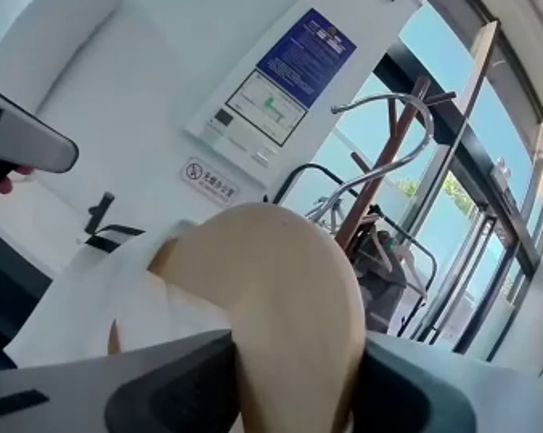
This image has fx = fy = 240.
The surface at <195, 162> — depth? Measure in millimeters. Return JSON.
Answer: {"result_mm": 973}
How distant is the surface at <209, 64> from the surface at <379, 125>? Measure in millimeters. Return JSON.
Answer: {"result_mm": 1182}
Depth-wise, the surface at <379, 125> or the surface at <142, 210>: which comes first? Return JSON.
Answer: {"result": "surface at <142, 210>"}
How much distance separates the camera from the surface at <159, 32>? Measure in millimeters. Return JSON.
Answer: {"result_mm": 837}
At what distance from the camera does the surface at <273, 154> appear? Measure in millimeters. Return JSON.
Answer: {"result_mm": 1002}
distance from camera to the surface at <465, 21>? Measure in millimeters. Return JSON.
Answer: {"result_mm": 1667}
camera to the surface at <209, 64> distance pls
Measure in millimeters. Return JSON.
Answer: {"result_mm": 907}
